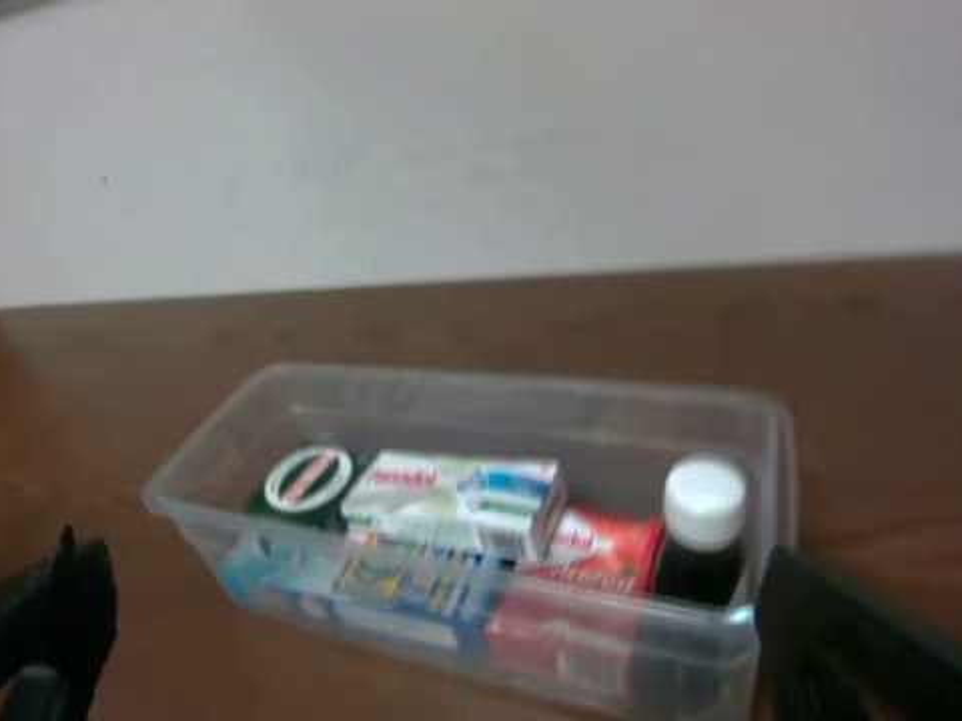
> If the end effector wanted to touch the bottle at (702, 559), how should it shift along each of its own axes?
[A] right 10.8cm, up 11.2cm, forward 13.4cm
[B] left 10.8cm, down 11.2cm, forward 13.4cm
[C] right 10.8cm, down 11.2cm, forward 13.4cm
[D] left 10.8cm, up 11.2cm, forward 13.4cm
C
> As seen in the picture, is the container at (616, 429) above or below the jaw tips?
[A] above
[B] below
A
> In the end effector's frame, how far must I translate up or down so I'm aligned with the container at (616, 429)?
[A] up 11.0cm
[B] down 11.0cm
B
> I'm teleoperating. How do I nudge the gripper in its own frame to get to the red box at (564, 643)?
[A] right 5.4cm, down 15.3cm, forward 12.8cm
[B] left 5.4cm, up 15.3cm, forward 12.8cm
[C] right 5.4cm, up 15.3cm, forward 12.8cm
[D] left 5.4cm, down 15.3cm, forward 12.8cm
A
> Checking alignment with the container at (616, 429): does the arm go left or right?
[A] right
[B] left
A
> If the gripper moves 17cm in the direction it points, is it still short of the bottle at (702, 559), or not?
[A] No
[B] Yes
A
